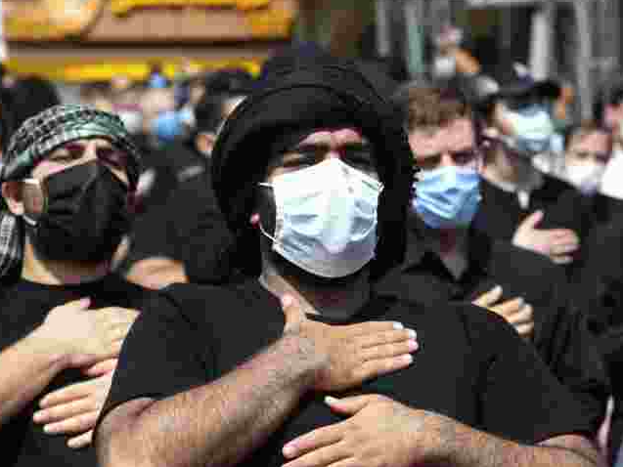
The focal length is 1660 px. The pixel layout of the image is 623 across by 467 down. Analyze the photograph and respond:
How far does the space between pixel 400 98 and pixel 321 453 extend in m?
2.92

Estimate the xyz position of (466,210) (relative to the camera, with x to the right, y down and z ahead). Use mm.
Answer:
(498, -74, 5344)

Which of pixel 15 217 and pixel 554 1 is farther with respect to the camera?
pixel 554 1

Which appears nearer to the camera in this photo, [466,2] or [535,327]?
[535,327]

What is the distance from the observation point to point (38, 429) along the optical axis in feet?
12.0

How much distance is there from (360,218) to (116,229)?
1089mm

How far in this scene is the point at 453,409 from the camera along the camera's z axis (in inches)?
119

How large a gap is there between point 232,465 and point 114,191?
1.41m

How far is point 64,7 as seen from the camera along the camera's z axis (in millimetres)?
35341

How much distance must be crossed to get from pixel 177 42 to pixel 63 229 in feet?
107

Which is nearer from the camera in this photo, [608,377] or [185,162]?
[608,377]

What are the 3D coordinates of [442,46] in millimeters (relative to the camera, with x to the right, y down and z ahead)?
(920, -1315, 11644)

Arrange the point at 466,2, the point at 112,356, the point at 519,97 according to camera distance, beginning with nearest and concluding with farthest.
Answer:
the point at 112,356
the point at 519,97
the point at 466,2

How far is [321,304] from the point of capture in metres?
3.20

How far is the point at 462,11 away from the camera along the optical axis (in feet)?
42.9

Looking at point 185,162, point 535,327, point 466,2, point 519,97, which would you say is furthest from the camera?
point 466,2

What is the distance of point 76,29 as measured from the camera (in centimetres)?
3540

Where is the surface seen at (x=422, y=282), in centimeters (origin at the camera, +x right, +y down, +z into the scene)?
(34, 15, 510)

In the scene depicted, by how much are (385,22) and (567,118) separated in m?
1.66

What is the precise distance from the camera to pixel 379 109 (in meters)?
3.22

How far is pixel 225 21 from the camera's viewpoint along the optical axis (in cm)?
3599

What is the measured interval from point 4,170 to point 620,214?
9.55ft

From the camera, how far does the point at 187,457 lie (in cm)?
280
